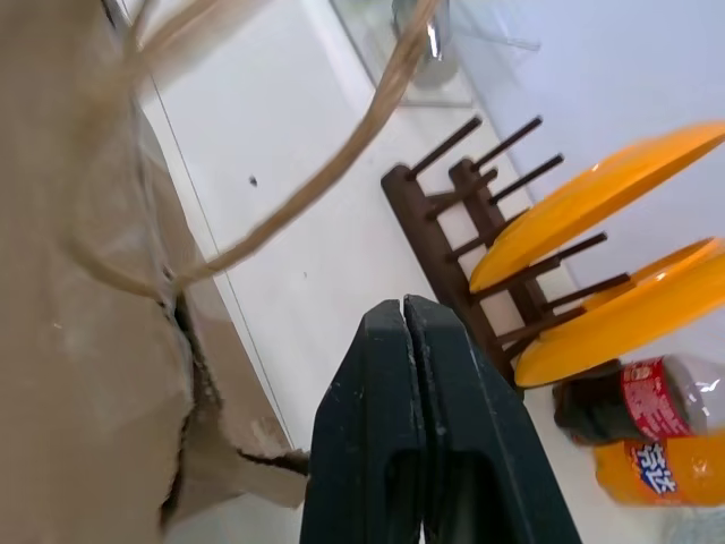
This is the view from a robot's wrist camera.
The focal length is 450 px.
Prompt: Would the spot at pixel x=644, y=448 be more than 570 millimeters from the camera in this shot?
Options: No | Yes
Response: No

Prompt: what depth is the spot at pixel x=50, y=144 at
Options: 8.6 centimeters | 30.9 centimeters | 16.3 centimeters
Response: 16.3 centimeters

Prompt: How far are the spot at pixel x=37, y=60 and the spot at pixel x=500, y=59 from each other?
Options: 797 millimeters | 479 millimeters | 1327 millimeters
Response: 479 millimeters

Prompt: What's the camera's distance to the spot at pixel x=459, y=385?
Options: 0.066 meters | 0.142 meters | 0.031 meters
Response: 0.066 meters

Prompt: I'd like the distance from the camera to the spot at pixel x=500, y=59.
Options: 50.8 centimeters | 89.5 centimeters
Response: 50.8 centimeters

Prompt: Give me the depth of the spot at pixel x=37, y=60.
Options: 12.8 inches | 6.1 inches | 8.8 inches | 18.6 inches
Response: 6.1 inches

